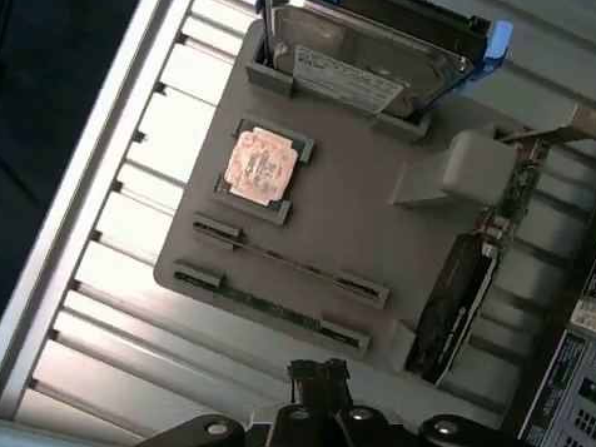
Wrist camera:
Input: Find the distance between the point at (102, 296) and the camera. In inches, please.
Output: ~14.3 inches.
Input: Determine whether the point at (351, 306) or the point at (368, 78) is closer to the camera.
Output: The point at (368, 78).
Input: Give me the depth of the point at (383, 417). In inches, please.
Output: ~4.1 inches.
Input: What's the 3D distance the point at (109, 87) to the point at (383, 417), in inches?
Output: ~13.0 inches.
